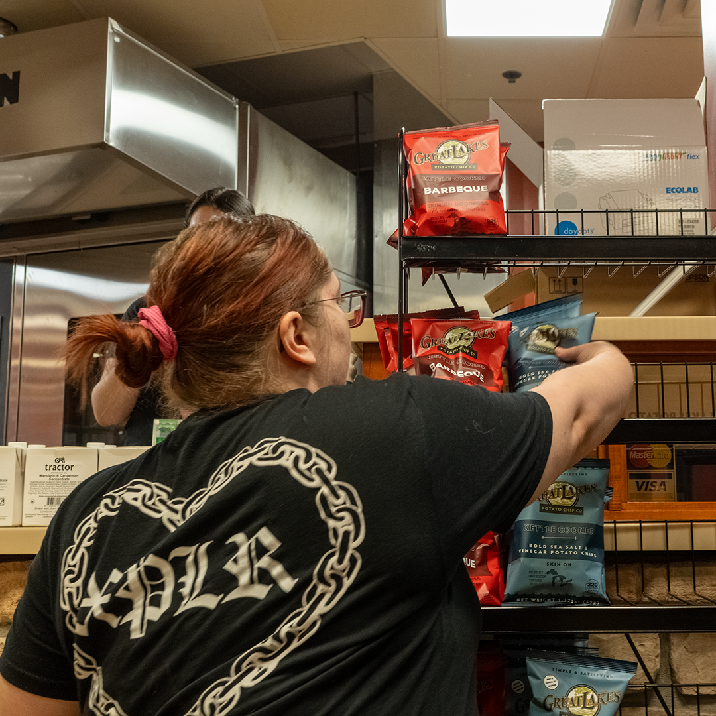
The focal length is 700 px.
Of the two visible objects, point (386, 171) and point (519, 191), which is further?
point (386, 171)

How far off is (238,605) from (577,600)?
0.66 m

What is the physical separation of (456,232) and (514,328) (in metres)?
0.20

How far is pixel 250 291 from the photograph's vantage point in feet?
2.83

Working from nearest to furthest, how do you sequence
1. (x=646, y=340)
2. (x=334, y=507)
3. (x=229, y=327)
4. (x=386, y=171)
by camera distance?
1. (x=334, y=507)
2. (x=229, y=327)
3. (x=646, y=340)
4. (x=386, y=171)

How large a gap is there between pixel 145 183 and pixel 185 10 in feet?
2.19

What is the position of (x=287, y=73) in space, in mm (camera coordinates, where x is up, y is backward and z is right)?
(1315, -3234, -326)

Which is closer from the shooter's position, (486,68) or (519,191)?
(519,191)

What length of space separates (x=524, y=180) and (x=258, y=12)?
4.17ft

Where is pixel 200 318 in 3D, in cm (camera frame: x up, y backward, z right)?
(5, -87, -19)

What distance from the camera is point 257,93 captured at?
3.45 meters

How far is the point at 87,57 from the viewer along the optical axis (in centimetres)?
245

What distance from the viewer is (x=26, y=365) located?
10.6 ft

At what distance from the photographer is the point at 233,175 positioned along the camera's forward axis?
302 cm

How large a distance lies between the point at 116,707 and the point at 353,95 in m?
3.24

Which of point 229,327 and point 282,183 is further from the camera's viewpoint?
point 282,183

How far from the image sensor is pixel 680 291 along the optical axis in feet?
4.60

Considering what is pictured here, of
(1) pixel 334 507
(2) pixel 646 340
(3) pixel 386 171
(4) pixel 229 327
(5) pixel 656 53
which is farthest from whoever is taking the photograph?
(3) pixel 386 171

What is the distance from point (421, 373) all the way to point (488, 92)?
2.47m

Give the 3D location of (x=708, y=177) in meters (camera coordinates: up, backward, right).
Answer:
(0.35, -1.35, 0.68)

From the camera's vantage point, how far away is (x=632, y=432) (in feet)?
3.72

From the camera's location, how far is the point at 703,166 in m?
1.29

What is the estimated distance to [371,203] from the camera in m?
3.79
